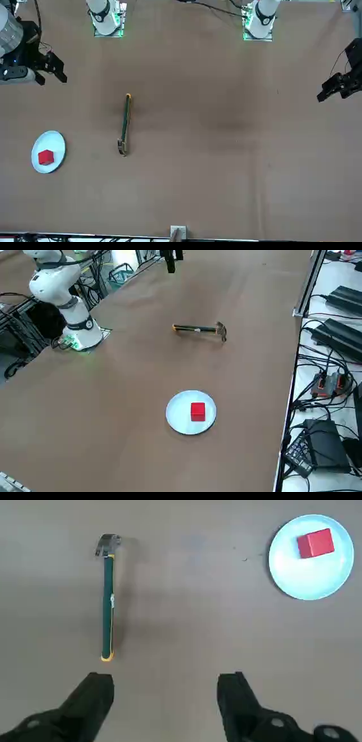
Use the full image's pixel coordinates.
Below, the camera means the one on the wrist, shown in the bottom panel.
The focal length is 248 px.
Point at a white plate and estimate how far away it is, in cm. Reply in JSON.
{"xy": [308, 577], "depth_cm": 55.4}
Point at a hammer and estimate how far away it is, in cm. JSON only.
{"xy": [107, 606], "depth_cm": 53.0}
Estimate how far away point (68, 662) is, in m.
0.59
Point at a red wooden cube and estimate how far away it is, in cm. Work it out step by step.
Position in the image: (315, 543)
Opposite edges: (312, 532), (318, 556)
Span in pixels = √((318 − 312)² + (556 − 532)²) = 25 px
Actual span ≈ 4.9 cm
Depth = focal length × actual span / span in pixels = 248 × 4.9 / 25 = 48.6 cm
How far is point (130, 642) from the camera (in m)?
0.58
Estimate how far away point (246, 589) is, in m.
0.56
